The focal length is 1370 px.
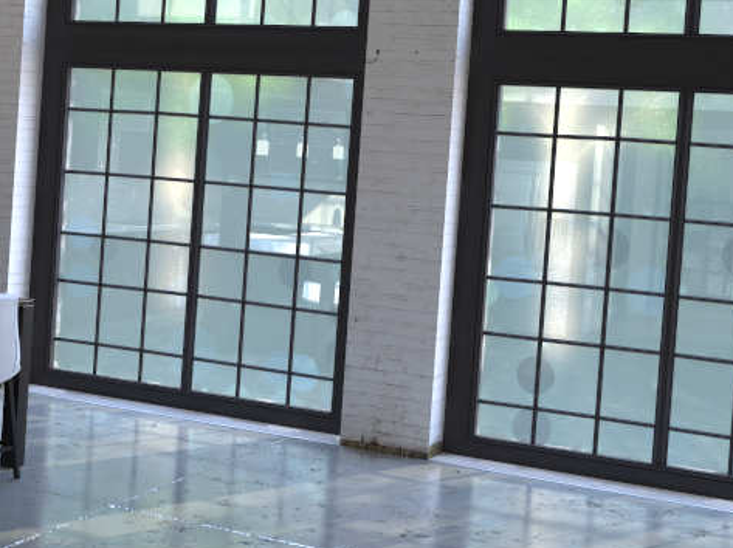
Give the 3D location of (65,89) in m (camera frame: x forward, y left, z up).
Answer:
(9.17, 2.05, 1.26)

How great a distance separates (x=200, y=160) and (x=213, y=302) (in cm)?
93

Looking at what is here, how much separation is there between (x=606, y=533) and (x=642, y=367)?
138cm

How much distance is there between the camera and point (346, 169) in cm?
851

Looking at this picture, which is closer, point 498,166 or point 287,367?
point 498,166

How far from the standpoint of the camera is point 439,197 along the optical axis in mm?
7969

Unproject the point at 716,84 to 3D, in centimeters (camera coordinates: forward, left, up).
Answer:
(763, -189, 104)

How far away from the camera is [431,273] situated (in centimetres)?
801

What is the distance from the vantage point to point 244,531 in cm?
627

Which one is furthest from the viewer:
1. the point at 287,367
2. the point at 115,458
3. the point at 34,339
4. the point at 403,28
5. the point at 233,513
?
the point at 34,339

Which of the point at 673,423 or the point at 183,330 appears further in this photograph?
the point at 183,330

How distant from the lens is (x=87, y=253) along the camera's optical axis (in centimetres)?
924

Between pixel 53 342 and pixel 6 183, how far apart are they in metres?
1.15

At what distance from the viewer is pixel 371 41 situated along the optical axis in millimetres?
8064

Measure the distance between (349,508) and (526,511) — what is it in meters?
0.92

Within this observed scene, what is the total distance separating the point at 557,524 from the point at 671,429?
1.29m

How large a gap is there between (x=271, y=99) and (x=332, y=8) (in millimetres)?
696

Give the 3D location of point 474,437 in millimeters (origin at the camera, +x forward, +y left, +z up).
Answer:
(8265, -628, -955)

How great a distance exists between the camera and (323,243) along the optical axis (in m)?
8.60

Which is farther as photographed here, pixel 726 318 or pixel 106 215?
pixel 106 215

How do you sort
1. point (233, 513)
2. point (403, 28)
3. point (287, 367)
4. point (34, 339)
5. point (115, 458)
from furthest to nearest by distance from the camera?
point (34, 339)
point (287, 367)
point (403, 28)
point (115, 458)
point (233, 513)

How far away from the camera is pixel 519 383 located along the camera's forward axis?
8.19m

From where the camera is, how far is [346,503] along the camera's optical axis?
6.93 meters
